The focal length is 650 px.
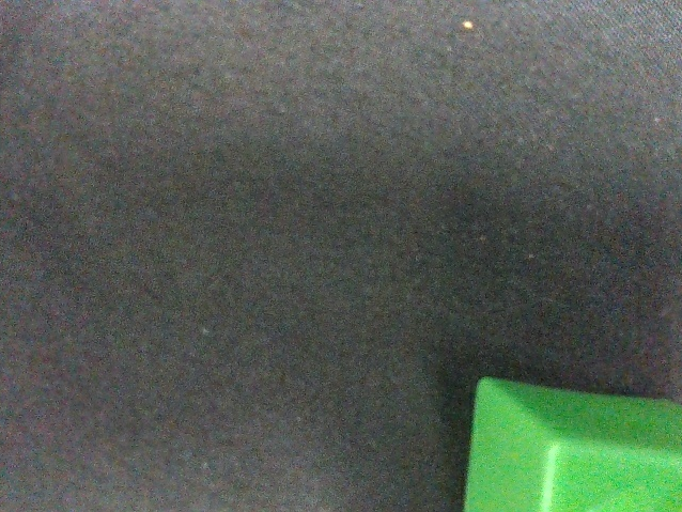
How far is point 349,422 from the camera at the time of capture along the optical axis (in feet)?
0.346

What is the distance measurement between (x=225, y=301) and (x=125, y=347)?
18mm

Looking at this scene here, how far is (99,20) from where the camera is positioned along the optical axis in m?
0.107

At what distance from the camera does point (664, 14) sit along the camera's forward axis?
0.346 feet

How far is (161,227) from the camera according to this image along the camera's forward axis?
0.106 metres

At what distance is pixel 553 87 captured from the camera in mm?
106

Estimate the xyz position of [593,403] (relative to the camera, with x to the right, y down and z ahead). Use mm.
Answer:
(36, 21, 94)

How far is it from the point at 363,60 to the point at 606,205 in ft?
0.150

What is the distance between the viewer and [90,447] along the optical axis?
0.106 meters

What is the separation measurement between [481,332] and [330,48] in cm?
5.2

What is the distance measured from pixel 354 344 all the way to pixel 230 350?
2.0 centimetres

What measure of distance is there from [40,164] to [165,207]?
21 mm

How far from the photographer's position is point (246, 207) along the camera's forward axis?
10.6cm

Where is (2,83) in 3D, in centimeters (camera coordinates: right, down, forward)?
(-5.5, -2.8, 10.7)

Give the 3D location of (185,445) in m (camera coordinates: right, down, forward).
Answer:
(-0.025, 0.031, 0.106)

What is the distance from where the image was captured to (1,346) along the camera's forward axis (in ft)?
0.350

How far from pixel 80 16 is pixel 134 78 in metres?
0.013

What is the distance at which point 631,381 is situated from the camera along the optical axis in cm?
10.5
